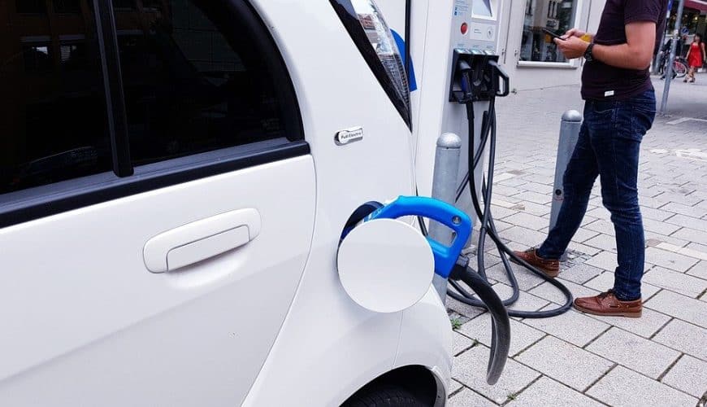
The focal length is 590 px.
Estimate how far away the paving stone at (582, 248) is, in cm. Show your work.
Edge pixels: (567, 247), (601, 251)
Real span ≈ 24.4 cm
Span in the image = sqrt((601 - 567)^2 + (251 - 247)^2) = 34 px
Distance = focal length * real span / span in the image = 590 * 24.4 / 34 = 423.4 cm
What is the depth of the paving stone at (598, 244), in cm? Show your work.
Edge pixels: (583, 242), (615, 250)
Real span ≈ 25.0 cm
Span in the image = sqrt((615 - 583)^2 + (250 - 242)^2) = 33 px
Distance = focal length * real span / span in the image = 590 * 25.0 / 33 = 447.0 cm
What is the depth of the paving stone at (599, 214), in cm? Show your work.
Edge pixels: (586, 211), (610, 215)
Real span ≈ 21.4 cm
Span in the image = sqrt((610 - 586)^2 + (215 - 211)^2) = 24 px
Distance = focal length * real span / span in the image = 590 * 21.4 / 24 = 526.1 cm
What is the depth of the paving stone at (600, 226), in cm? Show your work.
Edge pixels: (584, 221), (614, 229)
Real span ≈ 25.4 cm
Span in the image = sqrt((614 - 584)^2 + (229 - 221)^2) = 31 px
Distance = focal length * real span / span in the image = 590 * 25.4 / 31 = 483.4 cm
